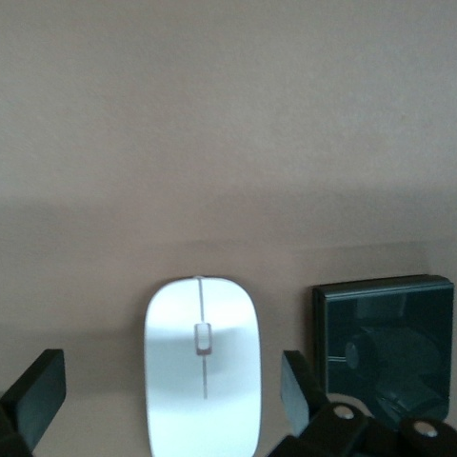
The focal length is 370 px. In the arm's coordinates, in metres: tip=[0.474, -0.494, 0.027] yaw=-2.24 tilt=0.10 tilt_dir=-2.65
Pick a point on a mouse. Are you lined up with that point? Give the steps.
Mouse: at (203, 347)
Spot straight below the gripper: (172, 361)
Offset right in the image ~ 0.015 m
Offset up in the image ~ 0.007 m
Image right, in the arm's axes = (cos(yaw), sin(yaw)) = (cos(-2.24), sin(-2.24)) = (-0.620, -0.784)
Image up, in the arm's axes = (-sin(yaw), cos(yaw)) = (0.784, -0.620)
Move = offset right * image right + offset up * image up = 0.015 * (-0.620, -0.784) + 0.007 * (0.784, -0.620) = (-0.004, -0.016) m
Goal = tip + move = (0.474, -0.494) + (-0.004, -0.016) = (0.470, -0.510) m
Distance to move = sqrt((-0.004)**2 + (-0.016)**2) = 0.016 m
Lined up (within 0.02 m)? 0.016 < 0.02, so yes
